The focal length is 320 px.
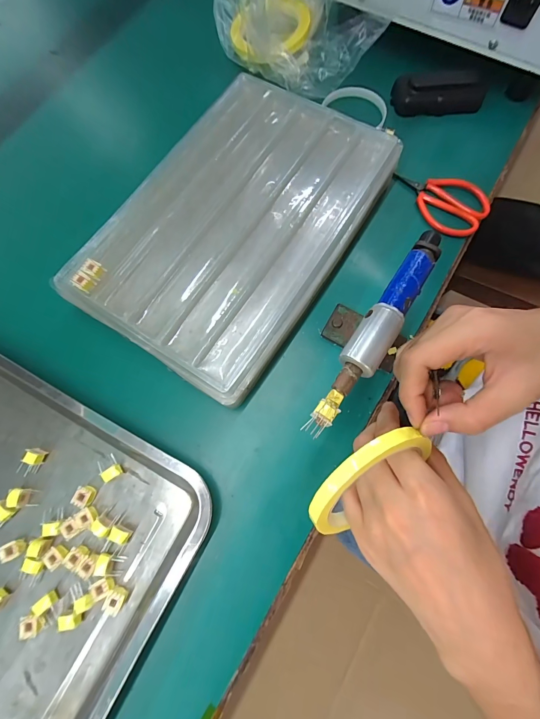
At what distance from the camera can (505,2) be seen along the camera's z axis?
33.0 cm

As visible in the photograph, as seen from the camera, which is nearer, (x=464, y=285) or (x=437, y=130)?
(x=437, y=130)

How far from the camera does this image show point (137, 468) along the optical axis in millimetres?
303

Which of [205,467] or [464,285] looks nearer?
[205,467]

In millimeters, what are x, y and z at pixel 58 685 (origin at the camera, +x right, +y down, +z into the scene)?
(-171, 265, 258)

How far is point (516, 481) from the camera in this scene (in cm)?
28.6

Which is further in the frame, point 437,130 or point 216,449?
point 437,130

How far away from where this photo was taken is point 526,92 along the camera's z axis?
402mm

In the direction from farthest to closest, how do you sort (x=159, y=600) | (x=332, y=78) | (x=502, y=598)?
(x=332, y=78) > (x=159, y=600) > (x=502, y=598)

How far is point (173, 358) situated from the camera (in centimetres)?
28.3

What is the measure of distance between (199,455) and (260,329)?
13.6 cm

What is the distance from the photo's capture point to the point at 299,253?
31.9 centimetres

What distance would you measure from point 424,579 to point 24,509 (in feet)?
1.109

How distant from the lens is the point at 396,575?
0.674ft

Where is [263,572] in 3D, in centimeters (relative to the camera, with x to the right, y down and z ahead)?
(-0.6, 19.0, 28.4)

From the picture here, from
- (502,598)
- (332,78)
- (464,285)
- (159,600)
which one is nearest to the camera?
(502,598)

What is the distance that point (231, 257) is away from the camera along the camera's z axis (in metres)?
0.322

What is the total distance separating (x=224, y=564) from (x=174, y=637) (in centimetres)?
7.0

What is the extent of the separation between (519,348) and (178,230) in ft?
1.019

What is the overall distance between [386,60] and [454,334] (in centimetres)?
39.0

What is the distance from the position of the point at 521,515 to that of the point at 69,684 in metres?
0.389

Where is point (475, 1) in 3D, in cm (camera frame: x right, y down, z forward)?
(22.3, -38.9, 34.5)

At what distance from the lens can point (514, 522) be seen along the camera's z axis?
10.29 inches
